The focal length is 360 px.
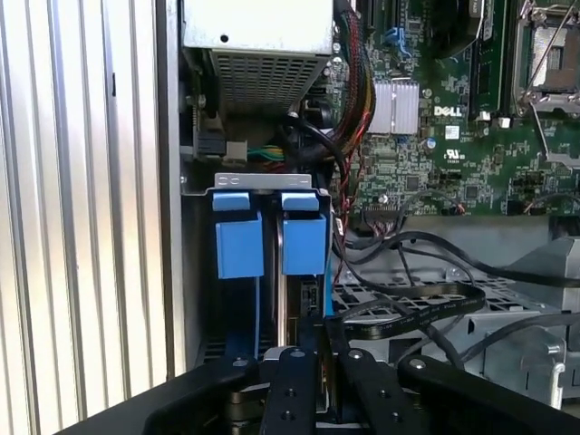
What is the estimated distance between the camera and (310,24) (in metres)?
0.149

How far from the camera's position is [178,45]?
0.143m

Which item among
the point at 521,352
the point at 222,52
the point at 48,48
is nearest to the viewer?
the point at 222,52

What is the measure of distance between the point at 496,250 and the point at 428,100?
161 mm

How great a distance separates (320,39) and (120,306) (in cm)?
26.8

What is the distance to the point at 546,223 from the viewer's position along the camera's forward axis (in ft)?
1.153

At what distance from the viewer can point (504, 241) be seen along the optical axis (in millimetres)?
349

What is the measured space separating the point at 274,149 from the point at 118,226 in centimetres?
15.8

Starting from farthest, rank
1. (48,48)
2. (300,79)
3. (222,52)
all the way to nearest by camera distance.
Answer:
(48,48), (300,79), (222,52)

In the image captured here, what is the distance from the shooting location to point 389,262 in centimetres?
33.1

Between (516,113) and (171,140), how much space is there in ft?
1.032

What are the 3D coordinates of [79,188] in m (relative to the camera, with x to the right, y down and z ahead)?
(-0.173, -0.028, 0.293)

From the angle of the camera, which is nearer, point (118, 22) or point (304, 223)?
point (304, 223)

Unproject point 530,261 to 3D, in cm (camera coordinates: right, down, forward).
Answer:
(19.2, 3.1, 28.3)

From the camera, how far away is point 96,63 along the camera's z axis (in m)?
0.287

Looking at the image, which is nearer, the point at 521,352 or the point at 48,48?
the point at 521,352

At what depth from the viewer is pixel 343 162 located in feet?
0.756

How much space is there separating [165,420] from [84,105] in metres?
0.284

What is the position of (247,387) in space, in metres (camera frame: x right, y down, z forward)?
(-0.012, 0.047, 0.103)

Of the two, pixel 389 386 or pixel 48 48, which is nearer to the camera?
pixel 389 386

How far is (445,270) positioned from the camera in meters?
0.341

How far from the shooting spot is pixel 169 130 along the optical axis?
144 millimetres

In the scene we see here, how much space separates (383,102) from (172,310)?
0.777 feet
